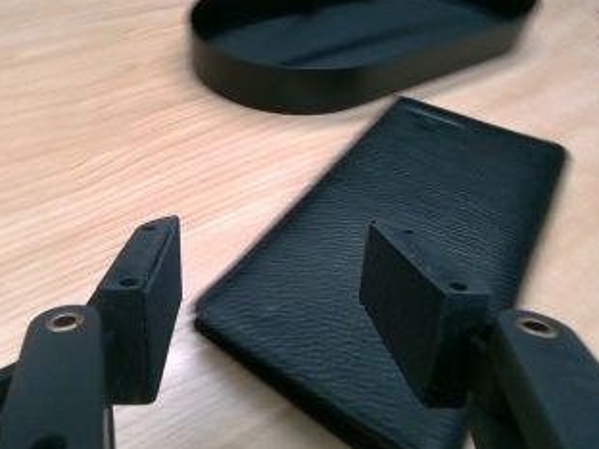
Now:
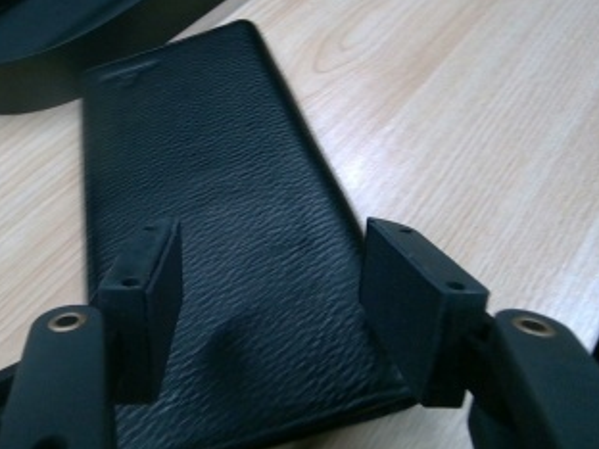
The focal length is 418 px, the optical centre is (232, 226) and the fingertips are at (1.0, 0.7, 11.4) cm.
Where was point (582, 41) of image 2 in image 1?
out of view
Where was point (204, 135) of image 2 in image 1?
[444, 195]
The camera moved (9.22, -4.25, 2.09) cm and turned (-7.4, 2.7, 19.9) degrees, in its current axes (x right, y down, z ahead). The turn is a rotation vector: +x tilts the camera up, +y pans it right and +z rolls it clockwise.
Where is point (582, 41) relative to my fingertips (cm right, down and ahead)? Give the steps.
Same point in image 1: out of view, so can't triangulate
Depth ≈ 18.5 cm
Right of the camera ≈ 15.6 cm
Down from the camera ≈ -8.3 cm
From the fingertips = (right, down, depth) - fingertips = (15.6, -8.3, 18.5) - (1.0, 0.7, 11.4) = (14.6, -9.0, 7.1) cm
Between the fingers? no
